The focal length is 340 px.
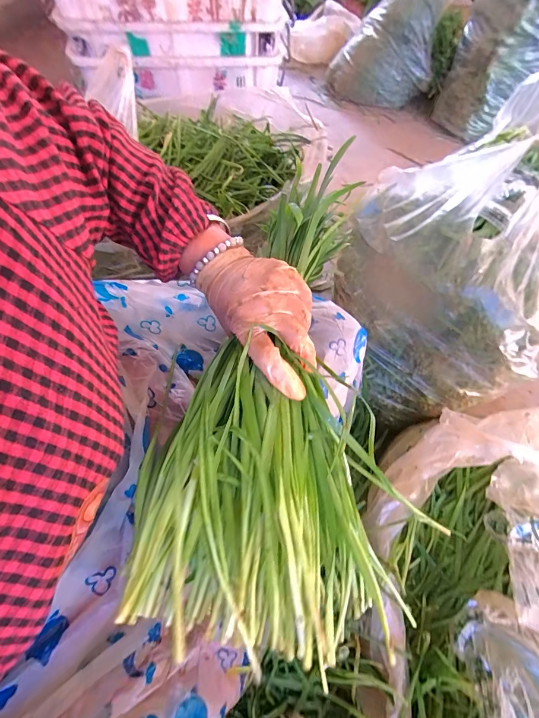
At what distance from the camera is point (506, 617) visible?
17.73 inches

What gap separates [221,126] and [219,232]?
527mm

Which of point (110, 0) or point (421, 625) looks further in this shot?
point (110, 0)

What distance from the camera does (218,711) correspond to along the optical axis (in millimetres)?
364

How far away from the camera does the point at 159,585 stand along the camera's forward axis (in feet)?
0.795

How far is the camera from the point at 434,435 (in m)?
0.518

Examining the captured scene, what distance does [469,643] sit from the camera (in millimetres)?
441

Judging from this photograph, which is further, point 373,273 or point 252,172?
point 252,172

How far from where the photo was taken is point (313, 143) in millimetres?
793

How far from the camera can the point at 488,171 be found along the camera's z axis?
50.2cm

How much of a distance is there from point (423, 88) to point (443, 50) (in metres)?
0.145

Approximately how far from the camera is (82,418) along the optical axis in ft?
0.661

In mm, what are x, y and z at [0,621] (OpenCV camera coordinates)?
(-140, 137, 175)

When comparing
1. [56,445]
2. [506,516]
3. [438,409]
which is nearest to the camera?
[56,445]

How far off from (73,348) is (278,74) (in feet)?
4.509

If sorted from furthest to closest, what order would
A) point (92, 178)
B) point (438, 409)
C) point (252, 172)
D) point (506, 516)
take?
point (252, 172), point (438, 409), point (506, 516), point (92, 178)

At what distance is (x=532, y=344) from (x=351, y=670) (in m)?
0.533

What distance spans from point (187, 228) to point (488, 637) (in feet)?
2.020

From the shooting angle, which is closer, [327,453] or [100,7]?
[327,453]

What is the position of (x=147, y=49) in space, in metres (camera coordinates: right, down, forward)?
(-0.390, -0.988, 1.074)

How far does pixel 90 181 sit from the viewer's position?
0.956 ft

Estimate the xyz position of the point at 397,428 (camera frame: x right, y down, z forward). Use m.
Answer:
(0.272, 0.148, 0.714)

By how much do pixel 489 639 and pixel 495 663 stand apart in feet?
0.075
